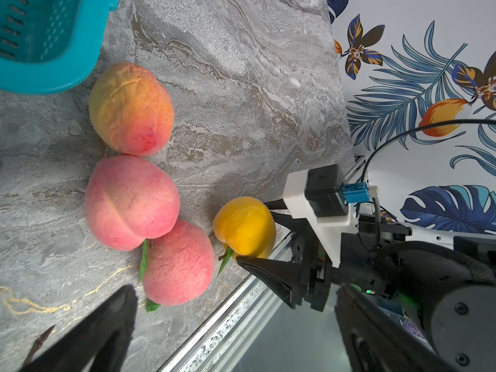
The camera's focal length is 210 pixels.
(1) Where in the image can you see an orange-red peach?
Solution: (130,108)
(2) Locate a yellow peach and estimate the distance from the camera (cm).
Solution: (245,227), 24.6 centimeters
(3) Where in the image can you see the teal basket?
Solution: (24,65)
